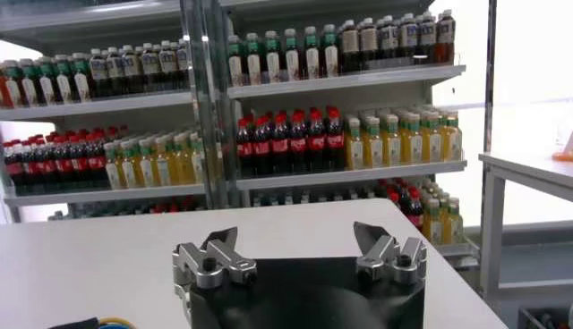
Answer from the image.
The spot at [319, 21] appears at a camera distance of 109.0 centimetres.
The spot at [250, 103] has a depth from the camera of 118.5 centimetres.
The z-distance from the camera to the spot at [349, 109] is 118.3 centimetres.
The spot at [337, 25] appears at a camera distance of 108.0 centimetres.
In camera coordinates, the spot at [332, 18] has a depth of 107.9 centimetres.
